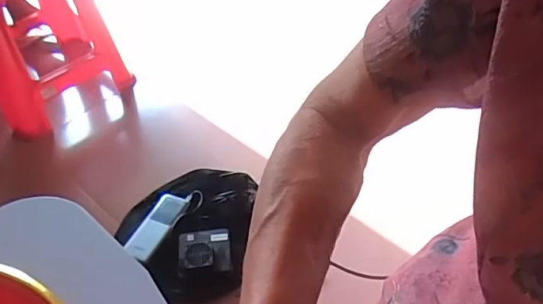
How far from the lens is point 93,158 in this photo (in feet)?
5.318

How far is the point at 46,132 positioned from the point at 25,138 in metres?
0.064

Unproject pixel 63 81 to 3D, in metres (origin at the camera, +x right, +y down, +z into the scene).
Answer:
(-0.690, -0.236, 1.614)

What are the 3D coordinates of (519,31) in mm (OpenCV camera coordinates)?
(111, -54, 217)

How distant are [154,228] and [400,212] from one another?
586mm

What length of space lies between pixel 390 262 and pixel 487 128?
3.117 feet

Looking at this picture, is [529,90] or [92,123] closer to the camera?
[529,90]

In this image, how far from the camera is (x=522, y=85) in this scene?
226mm

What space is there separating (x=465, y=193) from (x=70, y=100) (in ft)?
4.306

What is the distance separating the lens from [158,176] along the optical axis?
5.286 feet

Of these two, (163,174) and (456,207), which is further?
(163,174)

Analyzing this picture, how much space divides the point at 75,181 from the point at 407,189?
109.6cm

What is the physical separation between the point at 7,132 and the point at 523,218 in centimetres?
162.5

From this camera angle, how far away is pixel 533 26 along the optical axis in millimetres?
214

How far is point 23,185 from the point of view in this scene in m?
1.585

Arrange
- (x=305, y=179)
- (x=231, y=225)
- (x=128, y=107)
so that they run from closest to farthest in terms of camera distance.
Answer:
(x=305, y=179) → (x=231, y=225) → (x=128, y=107)

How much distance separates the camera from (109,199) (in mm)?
1639

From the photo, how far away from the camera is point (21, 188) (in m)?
1.567

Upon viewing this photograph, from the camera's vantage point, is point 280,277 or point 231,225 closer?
point 280,277

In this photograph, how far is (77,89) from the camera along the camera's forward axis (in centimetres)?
167.0

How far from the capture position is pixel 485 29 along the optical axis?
24.7 cm

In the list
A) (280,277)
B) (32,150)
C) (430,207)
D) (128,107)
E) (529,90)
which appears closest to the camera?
(529,90)

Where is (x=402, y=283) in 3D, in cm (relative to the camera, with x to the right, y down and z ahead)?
(12.5, 12.5, 46.4)
